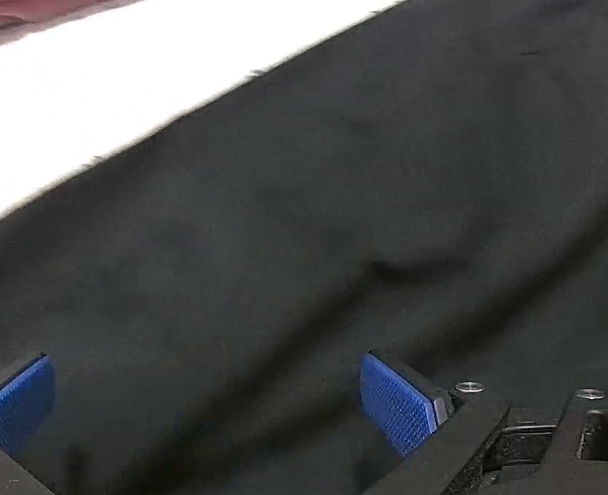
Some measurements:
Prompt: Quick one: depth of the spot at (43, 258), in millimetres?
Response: 237 millimetres.

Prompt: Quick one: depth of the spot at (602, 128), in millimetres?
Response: 297 millimetres.

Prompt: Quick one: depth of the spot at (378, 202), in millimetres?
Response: 260 millimetres.

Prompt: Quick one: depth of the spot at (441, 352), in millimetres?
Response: 211 millimetres.

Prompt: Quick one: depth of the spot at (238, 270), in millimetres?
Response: 231 millimetres.

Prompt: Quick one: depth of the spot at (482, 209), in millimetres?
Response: 253 millimetres.

